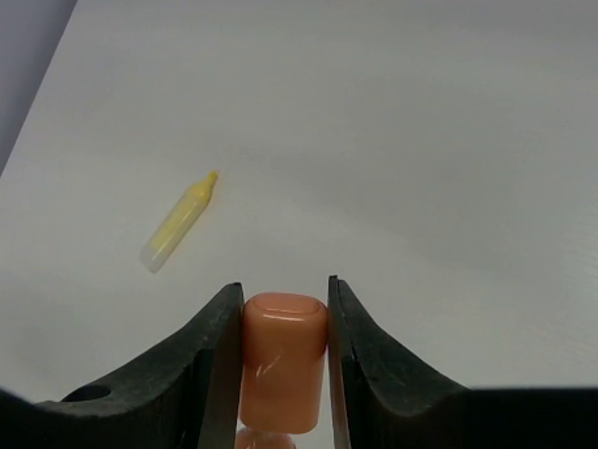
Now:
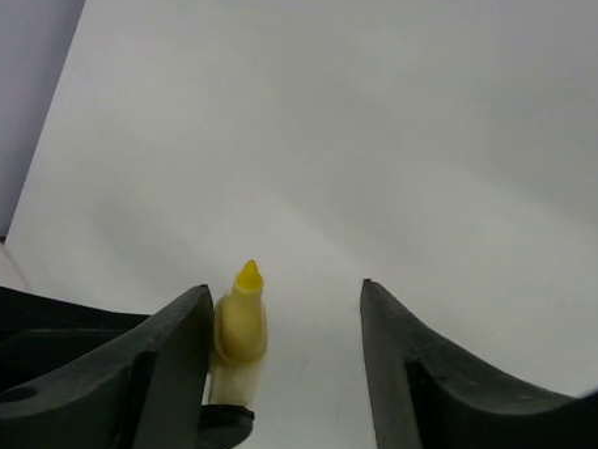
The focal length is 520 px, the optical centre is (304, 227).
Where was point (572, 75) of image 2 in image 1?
[389, 158]
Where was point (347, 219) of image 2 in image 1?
[253, 290]
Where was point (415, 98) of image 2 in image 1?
[290, 192]
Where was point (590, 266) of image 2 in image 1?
[429, 274]
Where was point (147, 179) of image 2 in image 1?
[66, 305]
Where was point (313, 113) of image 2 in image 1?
[215, 218]
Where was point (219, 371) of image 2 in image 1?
moved
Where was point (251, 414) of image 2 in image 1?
moved
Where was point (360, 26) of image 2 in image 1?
[243, 152]
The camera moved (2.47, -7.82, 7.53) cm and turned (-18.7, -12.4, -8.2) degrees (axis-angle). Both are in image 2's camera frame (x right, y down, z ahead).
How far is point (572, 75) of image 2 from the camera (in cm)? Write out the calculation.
Match in image 1: (389, 158)
Lens distortion: small
Without the rotation = (389, 158) rotated by (18.7, 12.4, 8.2) degrees = (552, -16)
Disparity in y = -16 - 75 = -91 px
Pixels from centre = -16 - 227 = -243 px
Depth = (focal length · move down - pixels from centre · move ahead) / disparity = (520 · (-7.82) - (-243) · 7.53) / (-91) = (-4066.4 - (-1829.79)) / (-91) = -2236.61 / (-91) = 24.6 cm
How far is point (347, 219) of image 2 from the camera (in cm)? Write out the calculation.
Match in image 1: (253, 290)
Lens distortion: small
Without the rotation = (253, 290) rotated by (18.7, 12.4, 8.2) degrees = (371, 118)
Disparity in y = 118 - 219 = -101 px
Pixels from centre = 118 - 227 = -109 px
Depth = (focal length · move down - pixels from centre · move ahead) / disparity = (520 · (-7.82) - (-109) · 7.53) / (-101) = (-4066.4 - (-820.77)) / (-101) = -3245.63 / (-101) = 32.1 cm
